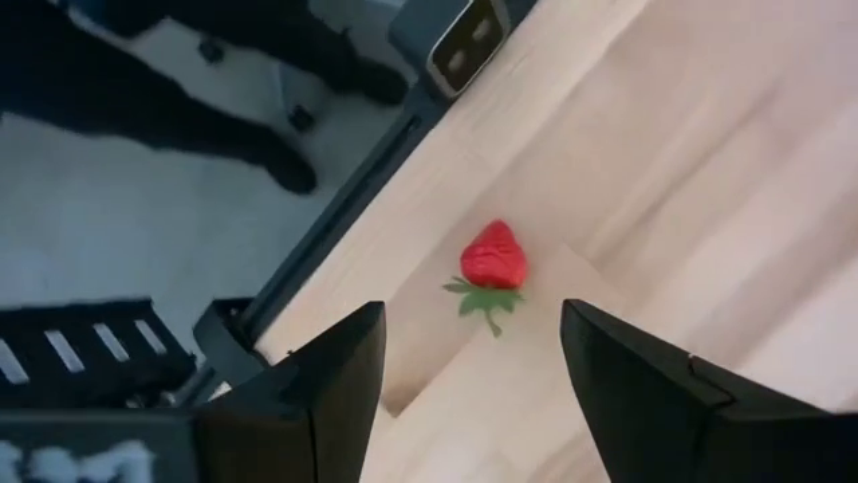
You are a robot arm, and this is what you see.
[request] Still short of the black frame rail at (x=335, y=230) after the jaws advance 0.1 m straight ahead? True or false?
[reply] true
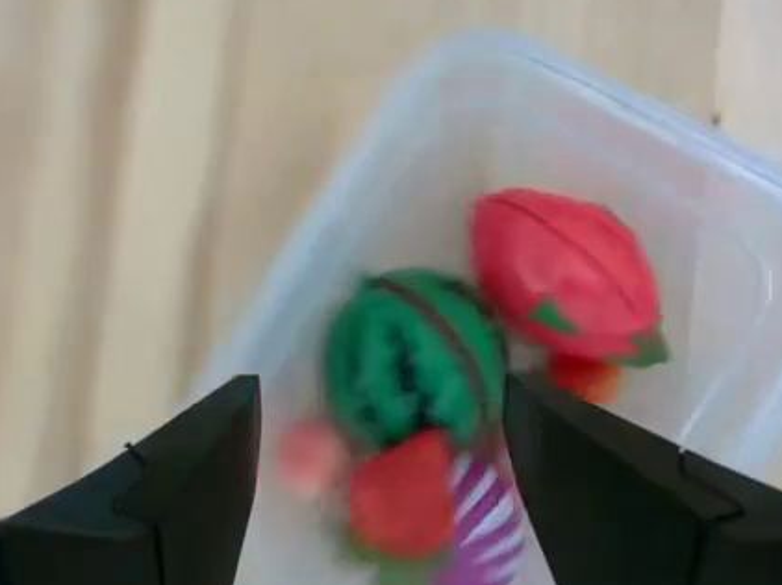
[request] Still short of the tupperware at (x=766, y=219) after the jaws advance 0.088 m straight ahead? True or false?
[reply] true
